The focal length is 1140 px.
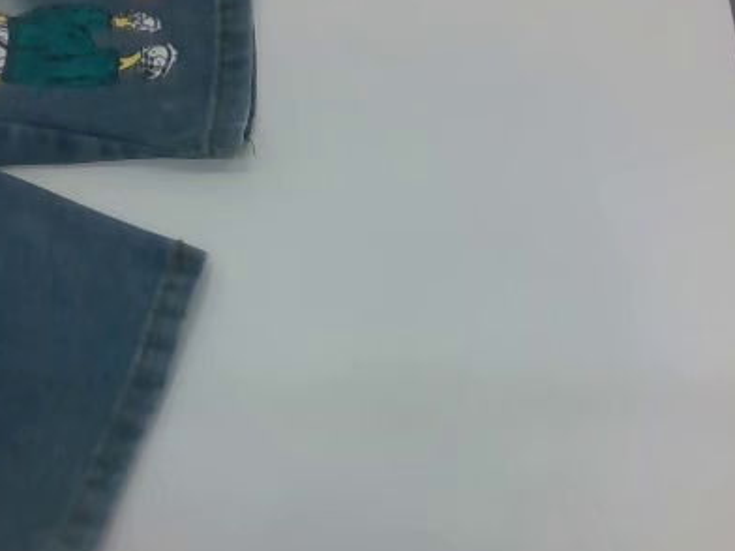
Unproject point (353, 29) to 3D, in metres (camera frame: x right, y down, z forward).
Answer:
(-0.008, -0.129, 0.611)

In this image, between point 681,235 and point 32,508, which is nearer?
point 32,508

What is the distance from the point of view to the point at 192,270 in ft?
1.658

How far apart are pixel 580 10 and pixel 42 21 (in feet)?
0.933

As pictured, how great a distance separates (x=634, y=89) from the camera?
59.3 centimetres

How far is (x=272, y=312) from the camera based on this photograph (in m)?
0.500

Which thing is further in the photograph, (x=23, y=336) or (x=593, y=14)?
(x=593, y=14)

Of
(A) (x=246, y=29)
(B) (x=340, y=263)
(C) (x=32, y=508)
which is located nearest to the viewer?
(C) (x=32, y=508)

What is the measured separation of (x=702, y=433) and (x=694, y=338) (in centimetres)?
4.7

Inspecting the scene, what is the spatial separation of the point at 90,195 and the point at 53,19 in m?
0.126

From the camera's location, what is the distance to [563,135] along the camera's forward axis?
0.572 meters

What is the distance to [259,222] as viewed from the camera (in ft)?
1.739

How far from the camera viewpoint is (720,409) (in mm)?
484

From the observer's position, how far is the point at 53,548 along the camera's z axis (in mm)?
427

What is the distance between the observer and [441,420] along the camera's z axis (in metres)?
0.472

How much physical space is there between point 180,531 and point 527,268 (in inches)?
7.75

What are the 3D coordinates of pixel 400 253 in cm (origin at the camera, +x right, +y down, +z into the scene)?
(1.5, -1.0, 52.3)

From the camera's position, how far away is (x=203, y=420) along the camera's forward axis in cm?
46.5

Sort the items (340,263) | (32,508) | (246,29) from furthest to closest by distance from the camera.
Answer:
1. (246,29)
2. (340,263)
3. (32,508)

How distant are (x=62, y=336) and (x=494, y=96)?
0.812 ft

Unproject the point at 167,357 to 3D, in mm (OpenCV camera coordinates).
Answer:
(-85, 35, 480)

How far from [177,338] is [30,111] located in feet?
0.510

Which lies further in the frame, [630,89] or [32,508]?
[630,89]
